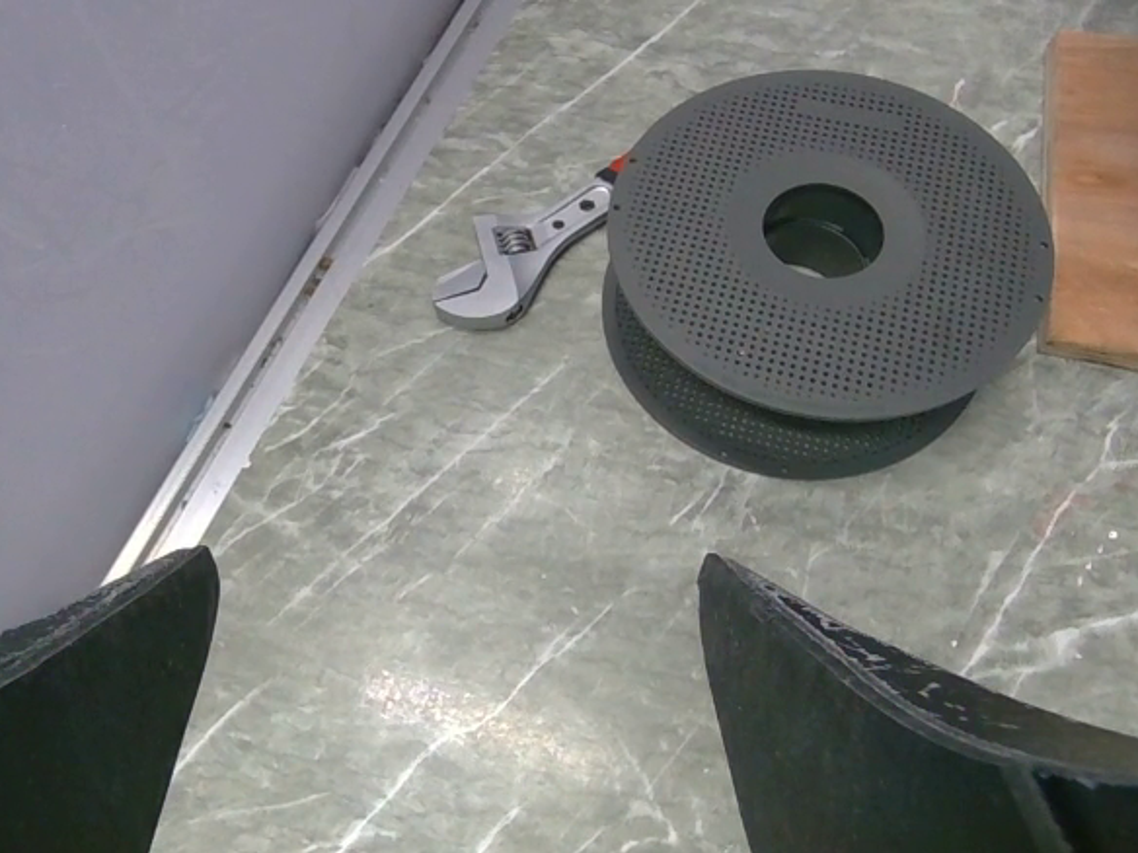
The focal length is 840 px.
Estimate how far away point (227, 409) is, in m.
0.475
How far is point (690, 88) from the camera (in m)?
0.516
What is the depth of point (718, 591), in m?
0.139
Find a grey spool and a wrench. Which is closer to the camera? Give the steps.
Grey spool: at (815, 170), depth ≈ 40.1 cm
Wrench: at (488, 291), depth ≈ 45.0 cm
Comparison: 40.1 < 45.0
Closer: grey spool
